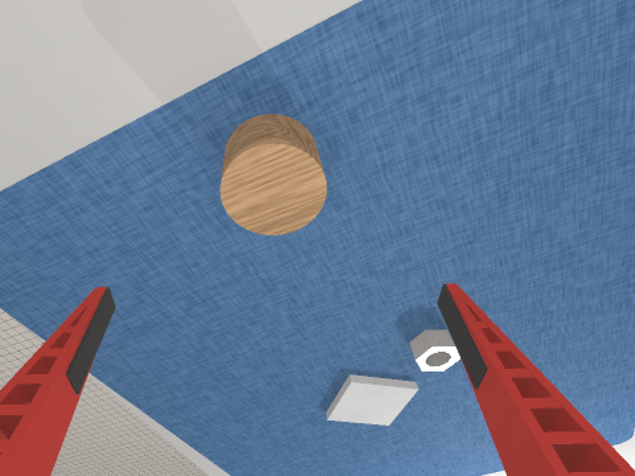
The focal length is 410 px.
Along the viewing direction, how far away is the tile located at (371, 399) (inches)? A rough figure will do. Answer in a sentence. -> The tile located at (371, 399) lies at roughly 15 in from the camera.
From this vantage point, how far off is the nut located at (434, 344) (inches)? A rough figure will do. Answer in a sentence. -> Relative to the camera, the nut located at (434, 344) sits at a depth of 13 in.
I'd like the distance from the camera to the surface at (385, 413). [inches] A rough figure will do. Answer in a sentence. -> The surface at (385, 413) appears at a camera distance of 16 in.
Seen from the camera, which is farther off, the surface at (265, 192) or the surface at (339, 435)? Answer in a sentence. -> Given the surface at (265, 192) and the surface at (339, 435), the farther one from the lens is the surface at (339, 435).
